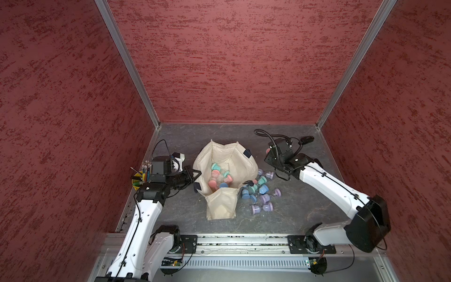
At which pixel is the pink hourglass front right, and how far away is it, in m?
(213, 184), 0.871 m
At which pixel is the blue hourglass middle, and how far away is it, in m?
(264, 189), 0.894 m
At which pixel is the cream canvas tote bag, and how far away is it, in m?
(232, 157), 0.965 m
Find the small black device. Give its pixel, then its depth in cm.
(304, 140), 109.8 cm
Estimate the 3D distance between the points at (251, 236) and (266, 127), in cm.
71.1
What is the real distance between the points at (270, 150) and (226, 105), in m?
0.578
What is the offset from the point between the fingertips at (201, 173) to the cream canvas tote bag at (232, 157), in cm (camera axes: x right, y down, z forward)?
14.1, -5.2, 20.6
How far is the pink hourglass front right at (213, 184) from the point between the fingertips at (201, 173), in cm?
14.2
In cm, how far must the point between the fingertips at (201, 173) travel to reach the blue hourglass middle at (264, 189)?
35.3
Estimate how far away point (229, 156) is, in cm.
93.7
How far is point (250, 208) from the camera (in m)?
0.856
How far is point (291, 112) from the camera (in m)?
1.185
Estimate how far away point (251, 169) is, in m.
0.843
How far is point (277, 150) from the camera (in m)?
0.623
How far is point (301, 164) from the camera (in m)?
0.568
